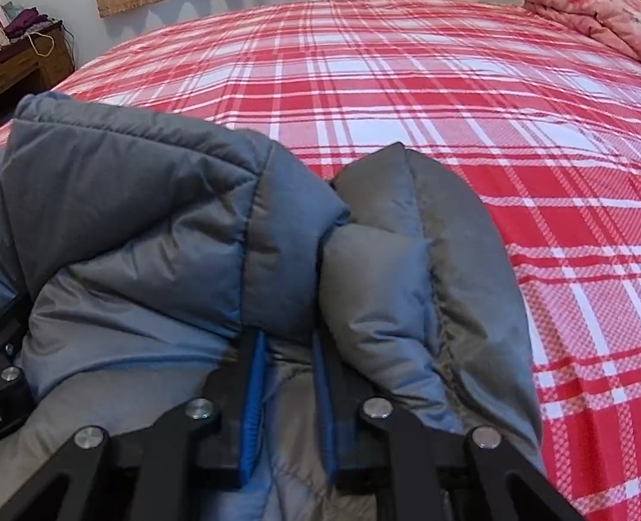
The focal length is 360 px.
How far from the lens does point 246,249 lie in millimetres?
109

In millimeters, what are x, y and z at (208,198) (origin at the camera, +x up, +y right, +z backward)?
(20, -35, -109)

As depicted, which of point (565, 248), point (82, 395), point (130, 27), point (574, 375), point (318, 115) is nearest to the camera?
point (82, 395)

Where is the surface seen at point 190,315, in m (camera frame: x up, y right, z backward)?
(-0.018, -0.041, -0.110)

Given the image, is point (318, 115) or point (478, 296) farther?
point (318, 115)

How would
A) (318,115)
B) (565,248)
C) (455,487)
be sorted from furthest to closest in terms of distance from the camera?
(318,115) > (565,248) > (455,487)

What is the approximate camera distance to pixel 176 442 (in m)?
0.06

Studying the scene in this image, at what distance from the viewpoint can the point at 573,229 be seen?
179 mm

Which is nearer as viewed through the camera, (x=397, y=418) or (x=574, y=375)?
(x=397, y=418)

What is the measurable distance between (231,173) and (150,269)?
0.131 ft

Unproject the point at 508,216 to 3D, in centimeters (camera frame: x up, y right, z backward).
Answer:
(2.5, 11.2, -19.2)

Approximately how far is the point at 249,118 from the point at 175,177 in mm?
233

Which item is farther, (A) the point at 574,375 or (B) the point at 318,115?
(B) the point at 318,115

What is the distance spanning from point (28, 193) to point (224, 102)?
0.949 ft

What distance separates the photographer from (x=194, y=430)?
0.07 meters

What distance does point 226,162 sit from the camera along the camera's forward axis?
0.11m

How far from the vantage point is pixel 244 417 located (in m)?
0.08

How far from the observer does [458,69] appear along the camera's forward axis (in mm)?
373

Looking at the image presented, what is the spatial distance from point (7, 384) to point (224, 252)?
85mm

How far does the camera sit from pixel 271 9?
86.1 centimetres

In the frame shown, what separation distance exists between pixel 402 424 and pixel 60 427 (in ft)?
0.31

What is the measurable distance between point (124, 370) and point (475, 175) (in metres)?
0.23

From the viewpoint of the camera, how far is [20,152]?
0.321 ft
